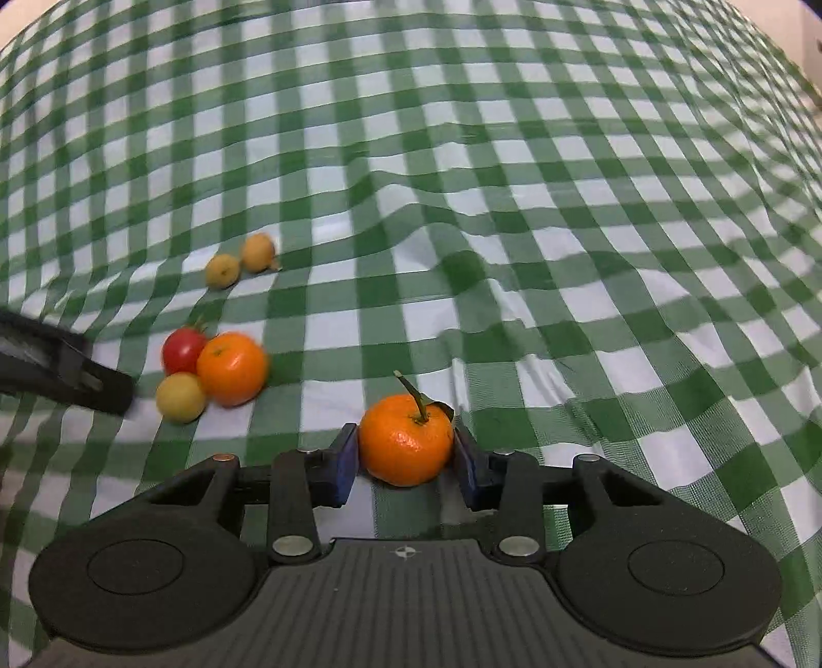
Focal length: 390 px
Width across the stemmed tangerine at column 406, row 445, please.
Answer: I'd estimate 0.034 m.
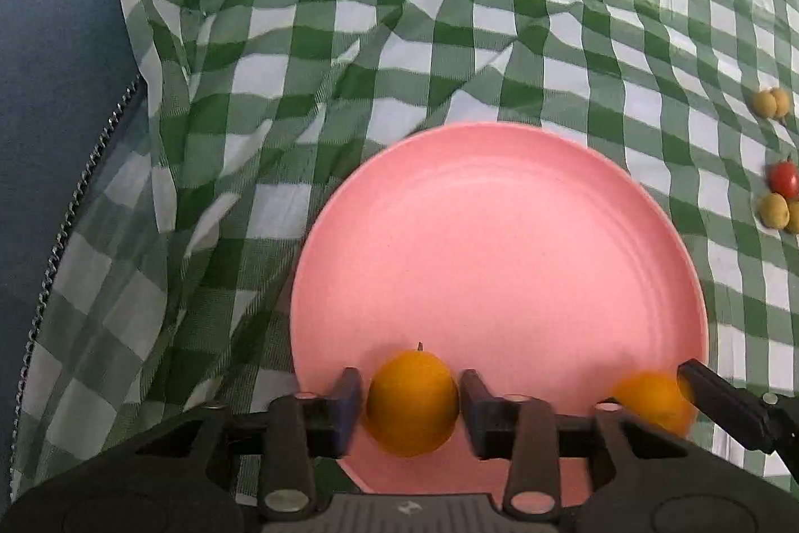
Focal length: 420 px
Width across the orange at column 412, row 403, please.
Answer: I'd estimate 0.032 m.
